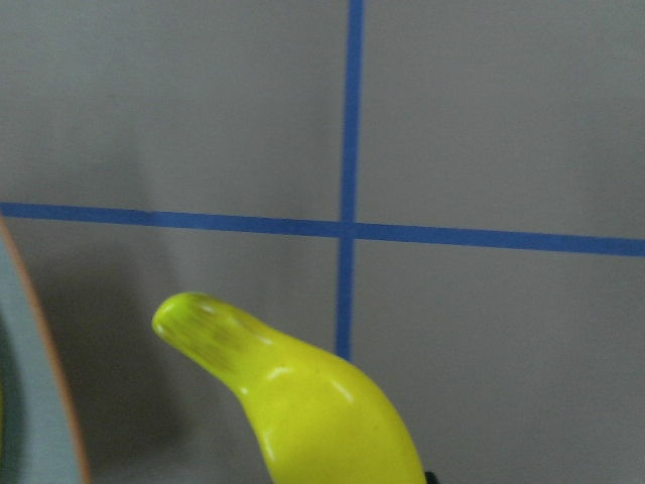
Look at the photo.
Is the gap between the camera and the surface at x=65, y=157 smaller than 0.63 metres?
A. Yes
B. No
A
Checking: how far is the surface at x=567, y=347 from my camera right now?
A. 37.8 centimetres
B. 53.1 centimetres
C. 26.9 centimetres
C
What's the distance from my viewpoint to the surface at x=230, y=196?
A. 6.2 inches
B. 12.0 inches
B
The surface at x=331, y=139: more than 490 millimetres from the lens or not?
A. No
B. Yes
A
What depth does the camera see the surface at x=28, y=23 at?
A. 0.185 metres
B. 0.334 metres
B
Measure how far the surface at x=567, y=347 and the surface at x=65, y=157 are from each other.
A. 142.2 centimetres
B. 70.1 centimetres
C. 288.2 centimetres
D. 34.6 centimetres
D
